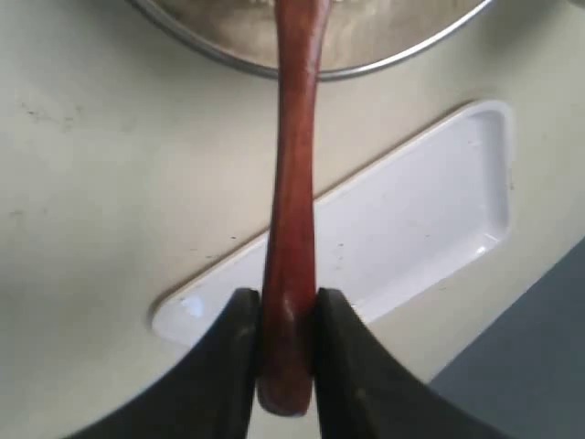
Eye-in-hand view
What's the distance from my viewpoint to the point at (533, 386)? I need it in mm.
It's 557 mm away.
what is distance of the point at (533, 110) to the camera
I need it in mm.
About 296 mm from the camera.
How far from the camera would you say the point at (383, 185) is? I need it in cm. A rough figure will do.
Somewhere near 29 cm.
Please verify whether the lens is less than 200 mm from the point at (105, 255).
No.
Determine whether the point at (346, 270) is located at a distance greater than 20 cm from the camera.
Yes.
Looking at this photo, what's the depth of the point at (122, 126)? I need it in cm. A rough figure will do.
19 cm from the camera.
